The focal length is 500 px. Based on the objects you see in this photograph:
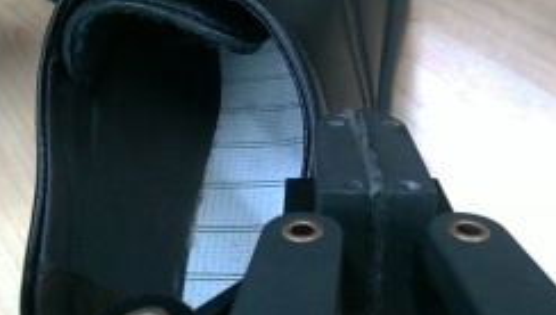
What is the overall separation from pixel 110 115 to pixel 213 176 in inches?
1.88

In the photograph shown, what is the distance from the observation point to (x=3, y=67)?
0.300 m

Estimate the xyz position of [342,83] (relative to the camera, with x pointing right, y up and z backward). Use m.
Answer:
(0.020, 0.023, -0.153)

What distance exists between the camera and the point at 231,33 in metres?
0.145

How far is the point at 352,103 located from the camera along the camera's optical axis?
0.522ft

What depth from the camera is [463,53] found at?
0.185 meters

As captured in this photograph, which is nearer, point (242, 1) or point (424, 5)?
point (242, 1)

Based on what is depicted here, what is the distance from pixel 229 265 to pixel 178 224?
2.8 cm

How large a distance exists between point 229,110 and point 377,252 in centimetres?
14.4

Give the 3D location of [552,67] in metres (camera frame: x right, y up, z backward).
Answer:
(0.099, 0.032, -0.170)

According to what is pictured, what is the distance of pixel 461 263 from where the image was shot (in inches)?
2.57

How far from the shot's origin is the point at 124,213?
0.194m

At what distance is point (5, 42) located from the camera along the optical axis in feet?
1.010

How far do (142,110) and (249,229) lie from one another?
64 millimetres

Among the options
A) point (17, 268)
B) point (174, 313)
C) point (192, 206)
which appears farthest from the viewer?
point (17, 268)

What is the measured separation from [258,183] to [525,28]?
12.0cm

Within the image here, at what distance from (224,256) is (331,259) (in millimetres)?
136

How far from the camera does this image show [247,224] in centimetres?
19.9

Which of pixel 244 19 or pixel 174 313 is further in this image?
pixel 244 19

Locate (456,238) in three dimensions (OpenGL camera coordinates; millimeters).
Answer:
(26, -12, -71)

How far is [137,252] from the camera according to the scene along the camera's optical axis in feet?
0.640

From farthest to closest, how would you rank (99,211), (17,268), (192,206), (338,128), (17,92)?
(17,92) > (17,268) > (192,206) > (99,211) > (338,128)

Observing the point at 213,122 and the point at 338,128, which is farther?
the point at 213,122
